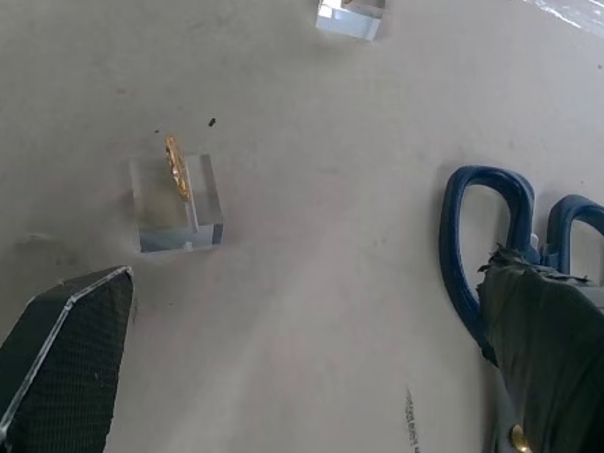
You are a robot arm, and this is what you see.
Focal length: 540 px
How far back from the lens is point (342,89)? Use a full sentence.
The distance from the camera to point (342,89) is 0.234 m.
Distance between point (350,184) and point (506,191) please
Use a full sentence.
The vector from point (350,184) to point (506,191) has a length of 0.063 m.
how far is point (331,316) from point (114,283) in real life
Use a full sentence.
From point (114,283) to point (331,316) it is 0.101 m.
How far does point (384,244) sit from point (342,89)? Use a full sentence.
A string stretched from point (342,89) to point (384,244) would measure 0.075 m.
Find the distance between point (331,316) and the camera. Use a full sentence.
Point (331,316) lies at roughly 0.179 m from the camera.
